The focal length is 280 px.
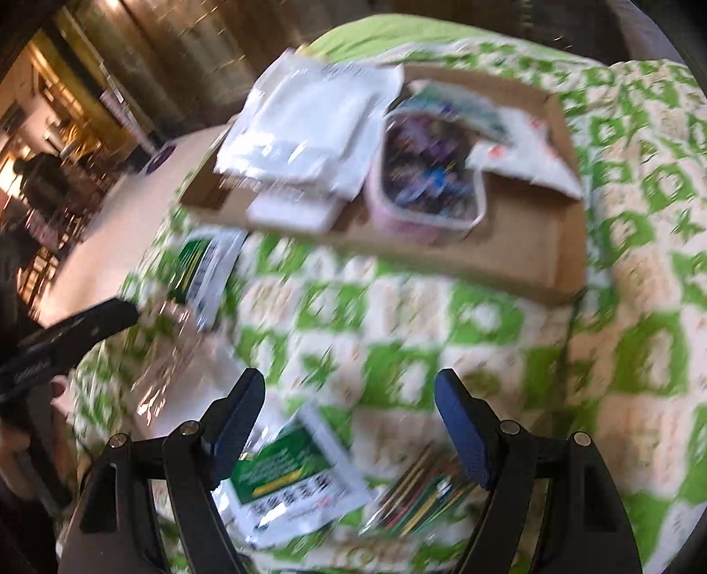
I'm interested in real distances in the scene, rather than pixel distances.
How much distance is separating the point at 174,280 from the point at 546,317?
0.874 ft

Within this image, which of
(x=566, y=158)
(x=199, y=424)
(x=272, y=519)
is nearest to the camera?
(x=199, y=424)

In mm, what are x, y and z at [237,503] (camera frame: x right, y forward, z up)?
(-67, 112, -126)

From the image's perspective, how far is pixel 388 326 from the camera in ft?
0.505

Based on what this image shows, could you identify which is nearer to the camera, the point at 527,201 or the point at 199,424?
the point at 199,424

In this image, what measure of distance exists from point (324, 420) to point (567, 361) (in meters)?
0.142

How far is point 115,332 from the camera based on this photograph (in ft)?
0.403

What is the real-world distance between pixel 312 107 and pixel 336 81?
1.39 inches

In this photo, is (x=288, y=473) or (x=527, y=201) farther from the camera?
(x=527, y=201)

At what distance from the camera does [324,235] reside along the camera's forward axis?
0.157 m

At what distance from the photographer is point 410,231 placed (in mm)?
153

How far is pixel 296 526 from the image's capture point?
0.346 feet

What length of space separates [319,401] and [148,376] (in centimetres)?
15.2

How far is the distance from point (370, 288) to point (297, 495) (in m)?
0.129

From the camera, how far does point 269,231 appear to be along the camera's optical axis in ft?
0.600

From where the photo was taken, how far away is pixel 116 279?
1090 millimetres

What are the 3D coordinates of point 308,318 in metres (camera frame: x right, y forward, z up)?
(-0.028, 0.168, -0.019)

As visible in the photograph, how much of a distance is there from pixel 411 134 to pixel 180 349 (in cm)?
22.9

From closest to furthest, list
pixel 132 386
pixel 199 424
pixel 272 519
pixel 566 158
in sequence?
pixel 199 424 < pixel 272 519 < pixel 566 158 < pixel 132 386

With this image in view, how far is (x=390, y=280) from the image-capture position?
164mm

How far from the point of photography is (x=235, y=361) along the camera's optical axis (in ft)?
0.556

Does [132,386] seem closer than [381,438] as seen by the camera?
No

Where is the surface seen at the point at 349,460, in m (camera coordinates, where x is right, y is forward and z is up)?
(-0.002, 0.126, -0.093)
